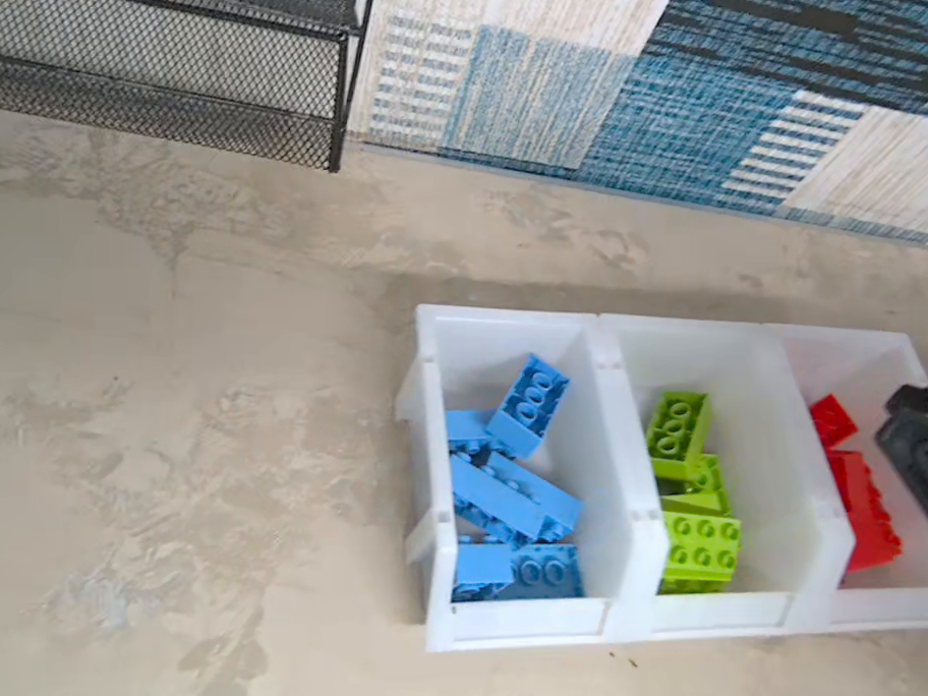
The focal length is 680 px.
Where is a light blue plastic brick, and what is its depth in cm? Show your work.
Pixel: (518, 425)
Edge pixels: (502, 451), (555, 368)
Size in pixels = sqrt((555 - 502)^2 + (451 - 368)^2) = 98 px
True size: about 6.0 cm
Distance from the camera = focal length * true size / size in pixels = 680 * 6.0 / 98 = 41.6 cm
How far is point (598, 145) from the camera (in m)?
0.603
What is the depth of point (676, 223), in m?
0.607
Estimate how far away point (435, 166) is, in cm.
58.2
